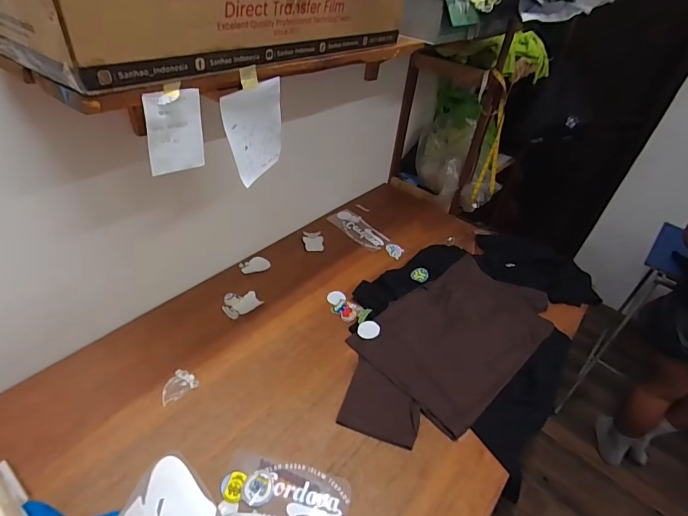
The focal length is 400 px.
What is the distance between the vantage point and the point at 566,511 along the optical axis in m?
1.534

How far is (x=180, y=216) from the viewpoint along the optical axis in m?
1.071

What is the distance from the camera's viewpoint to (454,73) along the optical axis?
5.707 feet

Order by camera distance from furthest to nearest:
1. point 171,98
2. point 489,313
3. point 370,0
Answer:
point 489,313 → point 370,0 → point 171,98

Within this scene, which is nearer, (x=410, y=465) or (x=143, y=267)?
(x=410, y=465)

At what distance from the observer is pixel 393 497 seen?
76.7 cm

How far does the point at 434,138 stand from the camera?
1623 millimetres

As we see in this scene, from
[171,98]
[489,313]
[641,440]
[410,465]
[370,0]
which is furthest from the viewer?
[641,440]

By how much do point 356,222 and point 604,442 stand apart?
1472mm

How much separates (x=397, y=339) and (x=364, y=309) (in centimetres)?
13.1

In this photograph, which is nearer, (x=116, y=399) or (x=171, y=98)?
(x=171, y=98)

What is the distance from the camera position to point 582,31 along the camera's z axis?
1.587 m

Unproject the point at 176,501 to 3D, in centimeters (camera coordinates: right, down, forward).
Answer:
(-10.7, 15.6, 25.4)

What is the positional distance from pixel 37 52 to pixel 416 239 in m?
1.149

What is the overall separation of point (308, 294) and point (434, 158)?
824 millimetres

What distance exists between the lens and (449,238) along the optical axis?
1411 millimetres

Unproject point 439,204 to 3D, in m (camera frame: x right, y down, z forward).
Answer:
(0.392, -0.221, 1.625)

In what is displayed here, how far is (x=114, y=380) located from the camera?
0.878m

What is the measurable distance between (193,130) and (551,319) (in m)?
1.095

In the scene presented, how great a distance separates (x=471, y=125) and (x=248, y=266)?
1.014 meters

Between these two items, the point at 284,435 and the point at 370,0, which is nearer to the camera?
the point at 370,0

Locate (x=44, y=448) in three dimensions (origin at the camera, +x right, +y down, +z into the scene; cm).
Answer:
(-56.5, 35.9, 74.5)

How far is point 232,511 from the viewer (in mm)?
713
